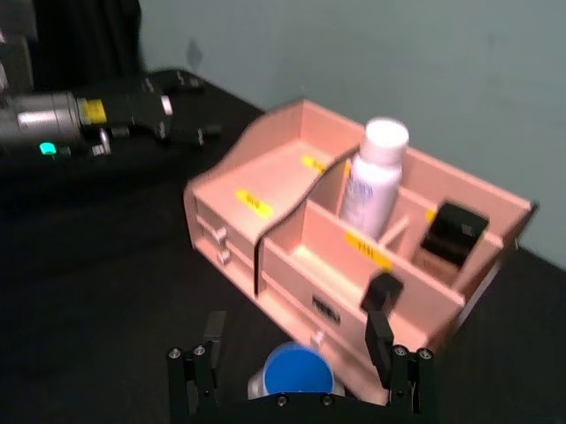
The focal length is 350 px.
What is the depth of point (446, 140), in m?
0.476
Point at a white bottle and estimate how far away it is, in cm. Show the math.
Pixel: (370, 196)
Edges: (360, 230), (391, 119)
Apparent span = √((391 − 360)² + (230 − 119)²) = 115 px
True span ≈ 10.1 cm
Distance from the camera = focal length × true span / apparent span = 350 × 10.1 / 115 = 30.7 cm
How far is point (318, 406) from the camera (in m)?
0.102
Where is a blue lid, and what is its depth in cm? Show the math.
Pixel: (295, 368)
Edges: (264, 369), (329, 368)
Apparent span = √((329 − 264)² + (369 − 368)²) = 65 px
True span ≈ 5.0 cm
Distance from the camera = focal length × true span / apparent span = 350 × 5.0 / 65 = 26.9 cm
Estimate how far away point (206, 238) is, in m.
0.421
